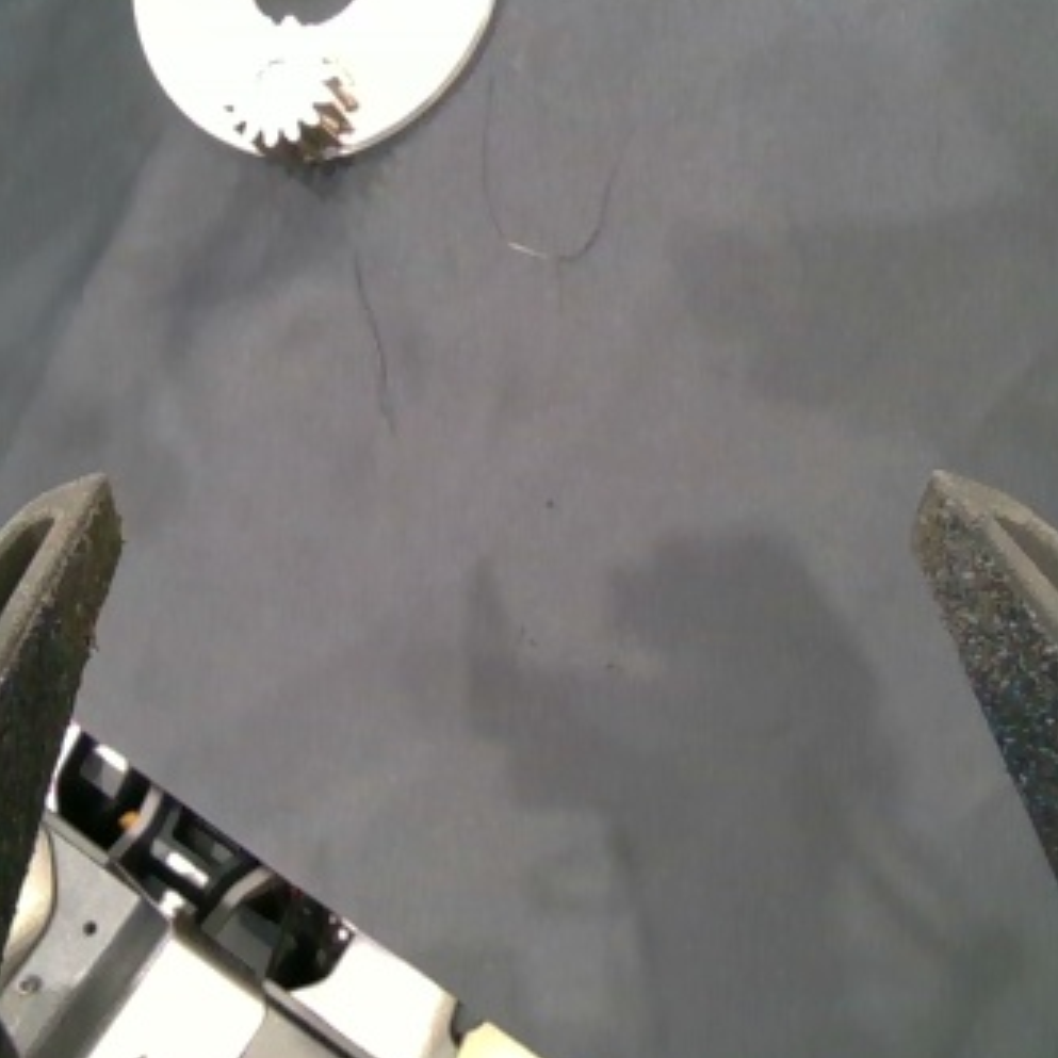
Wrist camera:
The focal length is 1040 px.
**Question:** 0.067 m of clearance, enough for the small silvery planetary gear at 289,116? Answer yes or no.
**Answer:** Yes

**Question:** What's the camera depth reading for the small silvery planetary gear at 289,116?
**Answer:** 0.352 m

